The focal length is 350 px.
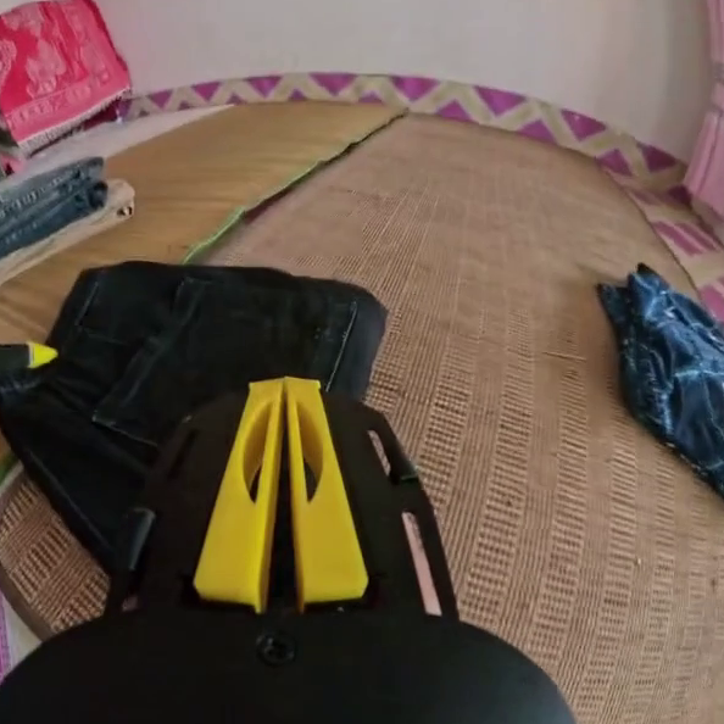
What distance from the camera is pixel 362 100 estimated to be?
1.516 meters

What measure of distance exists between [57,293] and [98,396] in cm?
31.2

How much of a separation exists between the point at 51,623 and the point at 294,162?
992 millimetres

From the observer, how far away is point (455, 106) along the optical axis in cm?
142.0

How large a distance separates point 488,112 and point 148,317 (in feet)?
5.835

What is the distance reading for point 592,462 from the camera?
304 millimetres

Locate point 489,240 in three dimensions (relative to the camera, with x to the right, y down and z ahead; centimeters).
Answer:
(23.6, -21.7, 60.0)

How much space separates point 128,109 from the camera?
176.4 centimetres

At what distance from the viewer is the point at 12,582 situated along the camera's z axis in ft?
0.524

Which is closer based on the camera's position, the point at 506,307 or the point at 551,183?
the point at 506,307

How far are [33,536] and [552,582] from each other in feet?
1.483

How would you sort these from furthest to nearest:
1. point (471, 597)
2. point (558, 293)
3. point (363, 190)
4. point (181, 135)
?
point (181, 135), point (363, 190), point (558, 293), point (471, 597)

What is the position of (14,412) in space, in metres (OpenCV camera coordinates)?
(-0.347, 0.047, 0.230)

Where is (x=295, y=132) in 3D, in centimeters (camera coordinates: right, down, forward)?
(-19.5, -80.3, 105.3)

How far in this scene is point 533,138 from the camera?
1.384 meters

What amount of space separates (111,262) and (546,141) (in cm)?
182.5

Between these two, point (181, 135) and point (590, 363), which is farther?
point (181, 135)

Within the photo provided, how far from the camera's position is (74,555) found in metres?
0.194

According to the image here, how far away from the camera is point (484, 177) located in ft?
2.797

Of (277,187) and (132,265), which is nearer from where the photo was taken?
(132,265)

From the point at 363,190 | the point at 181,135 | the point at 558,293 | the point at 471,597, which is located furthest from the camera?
the point at 181,135

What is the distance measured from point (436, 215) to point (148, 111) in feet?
7.967

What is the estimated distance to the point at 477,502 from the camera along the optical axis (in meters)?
0.272
